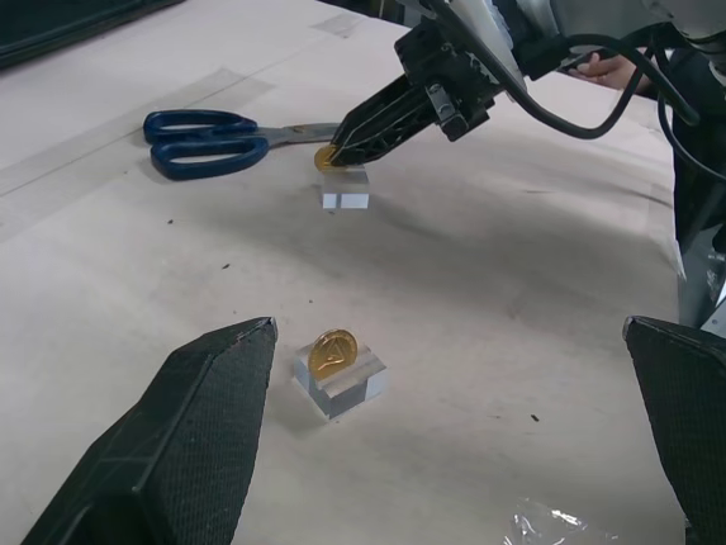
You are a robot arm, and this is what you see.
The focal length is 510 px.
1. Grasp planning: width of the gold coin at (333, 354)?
2.2 cm
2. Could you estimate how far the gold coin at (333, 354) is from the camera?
21.4 cm
